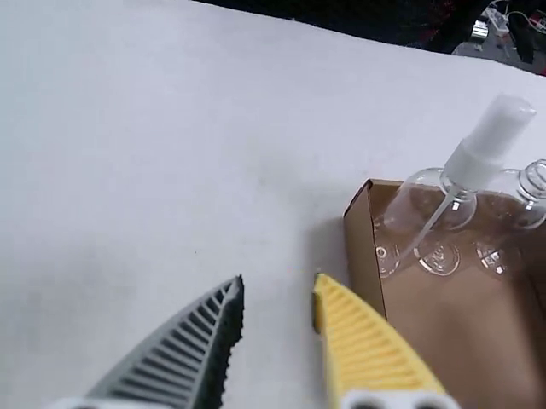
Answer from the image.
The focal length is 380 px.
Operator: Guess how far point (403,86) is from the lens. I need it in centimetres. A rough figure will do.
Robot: I'd estimate 36 cm.
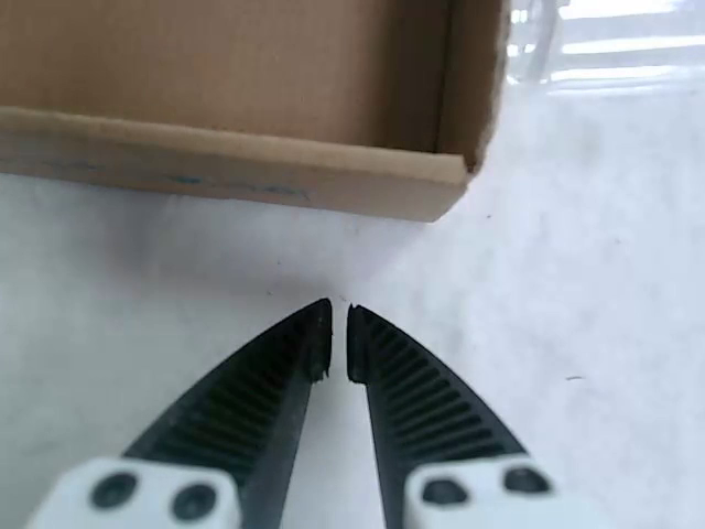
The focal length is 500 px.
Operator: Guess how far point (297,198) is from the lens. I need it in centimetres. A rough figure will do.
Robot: I'd estimate 15 cm.
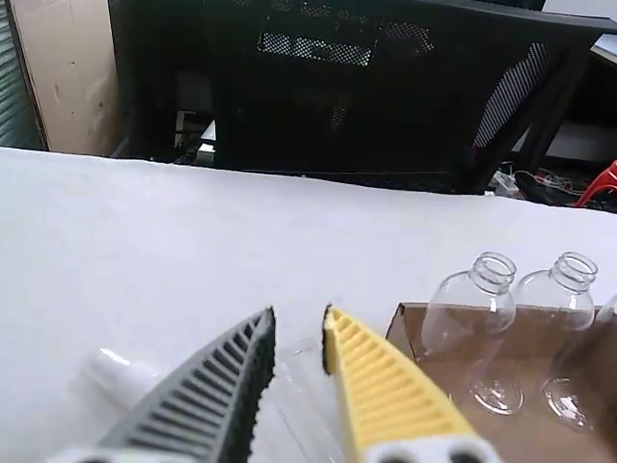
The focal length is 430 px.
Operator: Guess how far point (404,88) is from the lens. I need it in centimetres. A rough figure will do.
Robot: I'd estimate 55 cm.
